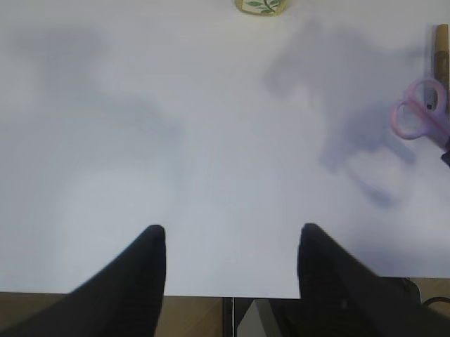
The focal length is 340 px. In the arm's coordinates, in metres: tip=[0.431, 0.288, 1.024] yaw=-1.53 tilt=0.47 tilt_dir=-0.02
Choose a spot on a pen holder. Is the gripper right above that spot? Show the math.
Pen holder: pixel (260, 10)
Going straight down, the gripper lands at: (219, 209)
Offset right in the image ≈ 0.041 m
Offset up in the image ≈ 0.220 m
Image right, in the arm's axes = (cos(yaw), sin(yaw)) = (cos(-1.53), sin(-1.53)) = (0.041, -0.999)
Image up, in the arm's axes = (-sin(yaw), cos(yaw)) = (0.999, 0.041)
Move = offset right × image right + offset up × image up = 0.041 × (0.041, -0.999) + 0.220 × (0.999, 0.041) = (0.221, -0.032) m
New position = tip + move = (0.431, 0.288) + (0.221, -0.032) = (0.652, 0.256) m
Distance to move = √(0.221² + (-0.032)²) = 0.223 m
Lined up (within 0.02 m)? 0.223 ≥ 0.02, so no
